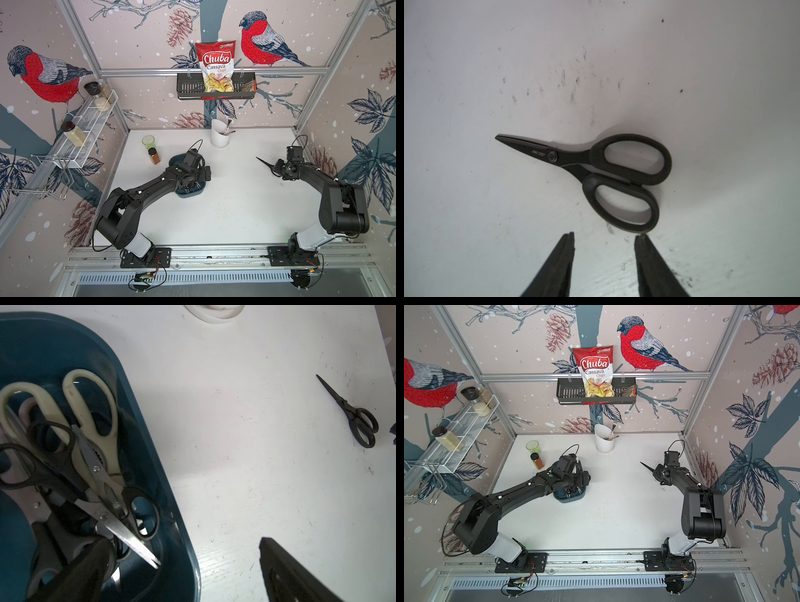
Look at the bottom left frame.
Moving forward 20 millimetres along where it's aimed, does the hand stay short of the dark teal storage box at (176,510)? Return a boolean.
=> true
Which way is the dark teal storage box at (176,510) from the fingertips, left or right, and how far?
=> left by 7 millimetres
